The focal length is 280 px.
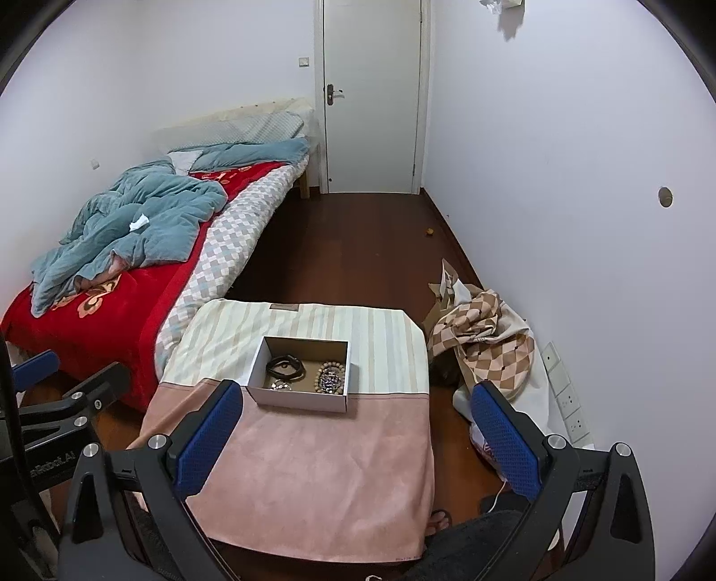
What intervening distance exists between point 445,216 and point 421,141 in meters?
0.825

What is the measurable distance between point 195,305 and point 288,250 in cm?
107.1

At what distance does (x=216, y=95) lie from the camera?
164.3 cm

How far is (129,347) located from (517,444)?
782 millimetres

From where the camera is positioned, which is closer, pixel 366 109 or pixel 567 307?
pixel 567 307

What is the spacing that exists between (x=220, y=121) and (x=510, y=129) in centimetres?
219.8

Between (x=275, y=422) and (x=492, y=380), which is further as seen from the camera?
(x=492, y=380)

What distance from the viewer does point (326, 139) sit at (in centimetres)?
206.2

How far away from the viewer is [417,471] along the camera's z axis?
0.400m

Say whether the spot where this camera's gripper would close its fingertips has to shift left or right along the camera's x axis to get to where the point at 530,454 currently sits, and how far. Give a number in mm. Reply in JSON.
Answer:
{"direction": "right", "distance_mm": 53}

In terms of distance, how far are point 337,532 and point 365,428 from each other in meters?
0.199

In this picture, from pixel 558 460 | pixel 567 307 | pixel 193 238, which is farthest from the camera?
pixel 193 238

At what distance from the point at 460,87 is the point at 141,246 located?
6.018 feet

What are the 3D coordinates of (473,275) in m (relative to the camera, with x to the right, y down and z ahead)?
(0.648, -0.155, 1.423)

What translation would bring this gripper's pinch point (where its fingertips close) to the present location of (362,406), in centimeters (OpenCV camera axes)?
(1.1, 15.7, 36.6)

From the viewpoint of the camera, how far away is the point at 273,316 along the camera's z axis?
0.657 meters

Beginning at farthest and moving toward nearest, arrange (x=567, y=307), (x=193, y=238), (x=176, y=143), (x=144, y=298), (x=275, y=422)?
(x=176, y=143)
(x=193, y=238)
(x=567, y=307)
(x=144, y=298)
(x=275, y=422)

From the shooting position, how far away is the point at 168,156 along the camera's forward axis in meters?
1.734

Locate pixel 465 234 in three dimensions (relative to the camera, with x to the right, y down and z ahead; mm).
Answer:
(656, -415, 1530)

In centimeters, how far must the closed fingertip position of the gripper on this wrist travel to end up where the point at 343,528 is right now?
37.2

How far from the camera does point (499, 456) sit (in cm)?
8.0

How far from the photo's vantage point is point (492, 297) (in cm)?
88.5

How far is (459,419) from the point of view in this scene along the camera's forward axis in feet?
2.909

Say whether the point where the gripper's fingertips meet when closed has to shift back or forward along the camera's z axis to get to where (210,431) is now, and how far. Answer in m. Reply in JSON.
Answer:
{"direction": "back", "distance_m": 0.049}

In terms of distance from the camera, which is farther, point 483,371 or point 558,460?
point 483,371

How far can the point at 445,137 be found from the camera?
162.3cm

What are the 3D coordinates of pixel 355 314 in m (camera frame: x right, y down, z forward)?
(0.001, 0.026, 0.667)
